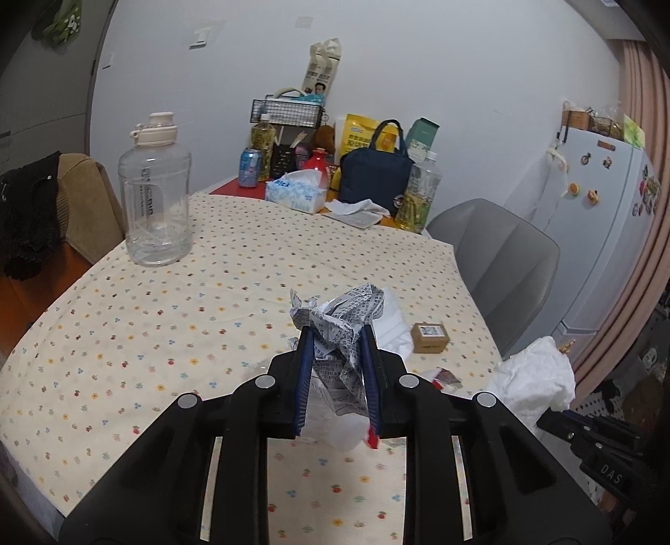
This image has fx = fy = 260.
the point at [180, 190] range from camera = 32.3 cm
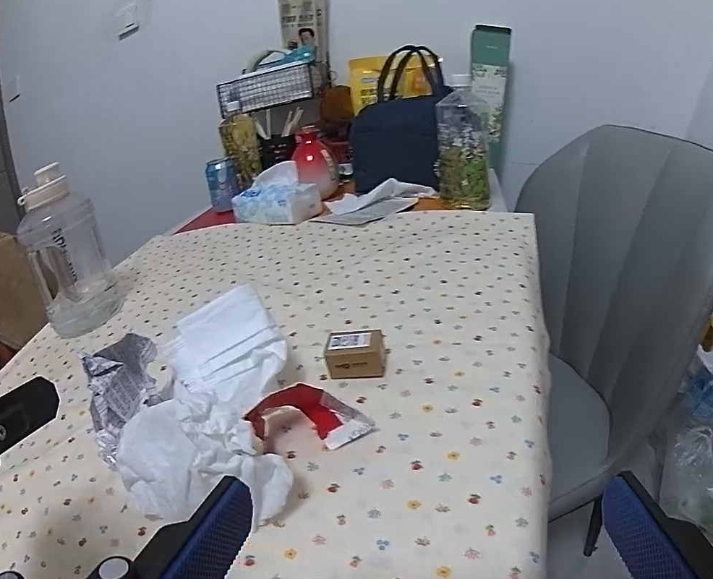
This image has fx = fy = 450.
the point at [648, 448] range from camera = 102.6 cm
